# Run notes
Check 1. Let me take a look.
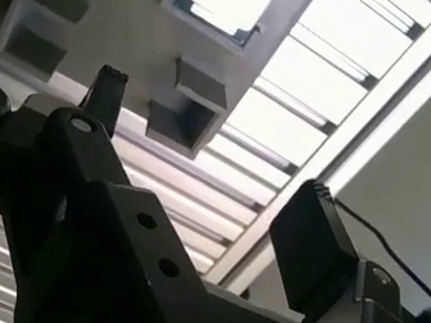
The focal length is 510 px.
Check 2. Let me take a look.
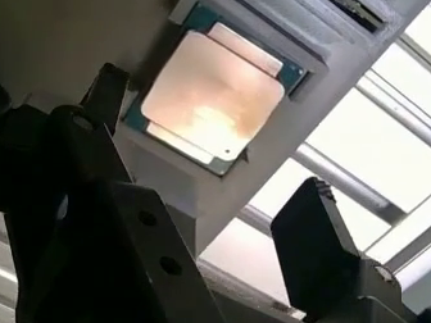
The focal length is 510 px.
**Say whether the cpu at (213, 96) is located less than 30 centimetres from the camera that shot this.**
yes

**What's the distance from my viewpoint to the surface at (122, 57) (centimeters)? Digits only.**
18.6

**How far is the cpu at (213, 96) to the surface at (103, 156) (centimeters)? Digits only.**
8.2

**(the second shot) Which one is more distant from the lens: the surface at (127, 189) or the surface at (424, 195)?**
surface at (424, 195)

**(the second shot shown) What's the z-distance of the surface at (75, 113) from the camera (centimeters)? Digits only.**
11.7

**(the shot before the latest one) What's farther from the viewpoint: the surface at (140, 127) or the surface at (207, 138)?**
surface at (140, 127)

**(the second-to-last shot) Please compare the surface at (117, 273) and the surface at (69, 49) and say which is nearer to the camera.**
surface at (117, 273)

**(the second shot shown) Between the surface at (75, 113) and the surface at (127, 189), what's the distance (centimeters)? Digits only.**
3.3

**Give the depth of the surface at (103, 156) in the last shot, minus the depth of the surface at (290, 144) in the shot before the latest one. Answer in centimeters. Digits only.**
-24.4

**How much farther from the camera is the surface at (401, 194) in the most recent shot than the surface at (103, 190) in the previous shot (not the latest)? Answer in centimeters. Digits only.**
14.8

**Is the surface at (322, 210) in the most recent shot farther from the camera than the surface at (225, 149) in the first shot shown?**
no

